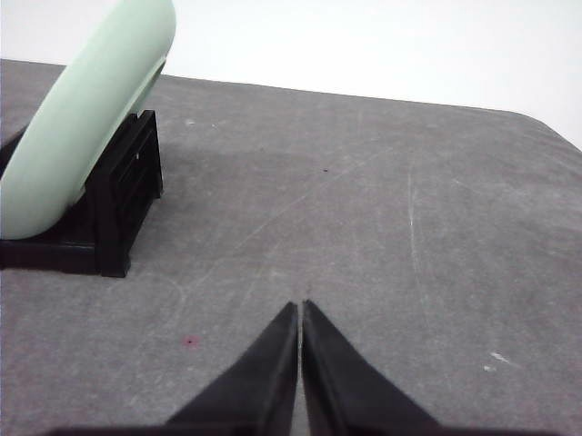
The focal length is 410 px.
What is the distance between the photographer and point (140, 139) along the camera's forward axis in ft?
1.01

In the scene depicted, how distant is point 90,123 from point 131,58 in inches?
1.57

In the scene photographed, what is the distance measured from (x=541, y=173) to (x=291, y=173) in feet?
1.04

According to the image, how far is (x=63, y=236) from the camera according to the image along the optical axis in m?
0.28

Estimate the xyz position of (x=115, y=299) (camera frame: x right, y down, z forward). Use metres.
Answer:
(-0.120, 0.054, 0.269)

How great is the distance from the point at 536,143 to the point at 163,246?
545 millimetres

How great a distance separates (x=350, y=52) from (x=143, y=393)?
0.58 meters

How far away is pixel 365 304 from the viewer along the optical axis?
0.29 m

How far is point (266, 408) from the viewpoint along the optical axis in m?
0.07

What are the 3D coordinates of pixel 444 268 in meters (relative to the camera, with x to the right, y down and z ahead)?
(0.117, 0.042, 0.333)

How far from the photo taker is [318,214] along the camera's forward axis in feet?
1.24

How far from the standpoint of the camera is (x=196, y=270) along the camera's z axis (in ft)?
0.99

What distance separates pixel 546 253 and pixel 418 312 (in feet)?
0.52

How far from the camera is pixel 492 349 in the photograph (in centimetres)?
26.8

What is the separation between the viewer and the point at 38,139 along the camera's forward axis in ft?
0.64

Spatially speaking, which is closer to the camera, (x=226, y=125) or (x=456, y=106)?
(x=226, y=125)

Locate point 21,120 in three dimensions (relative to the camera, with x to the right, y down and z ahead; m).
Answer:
(-0.320, -0.112, 0.476)

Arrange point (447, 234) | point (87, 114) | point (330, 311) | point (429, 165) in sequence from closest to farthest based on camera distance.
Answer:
1. point (87, 114)
2. point (330, 311)
3. point (447, 234)
4. point (429, 165)

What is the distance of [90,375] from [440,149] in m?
0.47

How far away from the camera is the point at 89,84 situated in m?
0.20

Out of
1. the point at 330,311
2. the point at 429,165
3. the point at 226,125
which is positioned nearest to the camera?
the point at 330,311

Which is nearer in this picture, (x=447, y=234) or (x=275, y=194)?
(x=447, y=234)

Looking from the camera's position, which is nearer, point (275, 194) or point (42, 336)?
point (42, 336)
